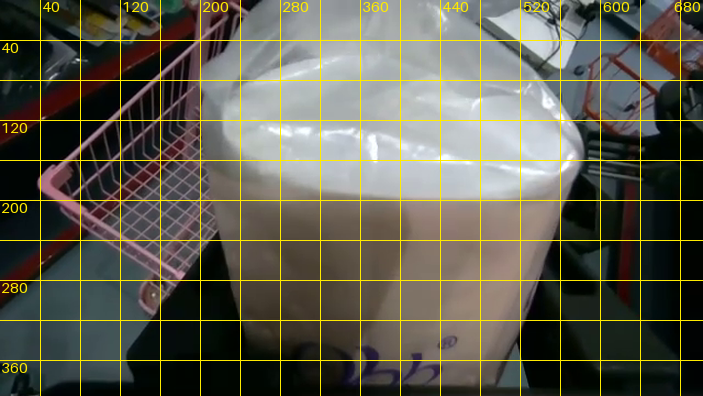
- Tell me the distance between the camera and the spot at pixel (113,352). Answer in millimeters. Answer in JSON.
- {"estimate_mm": 1047}
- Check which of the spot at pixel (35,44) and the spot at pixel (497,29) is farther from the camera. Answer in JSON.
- {"estimate": "spot at pixel (497,29)"}
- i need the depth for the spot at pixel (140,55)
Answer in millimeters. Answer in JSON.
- {"estimate_mm": 909}
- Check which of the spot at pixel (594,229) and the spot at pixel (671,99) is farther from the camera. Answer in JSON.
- {"estimate": "spot at pixel (594,229)"}
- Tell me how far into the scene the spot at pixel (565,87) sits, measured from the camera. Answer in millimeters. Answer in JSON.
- {"estimate_mm": 2352}
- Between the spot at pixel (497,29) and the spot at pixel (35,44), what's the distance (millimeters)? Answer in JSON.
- {"estimate_mm": 1183}
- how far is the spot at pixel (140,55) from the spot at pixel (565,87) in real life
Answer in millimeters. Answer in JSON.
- {"estimate_mm": 2479}
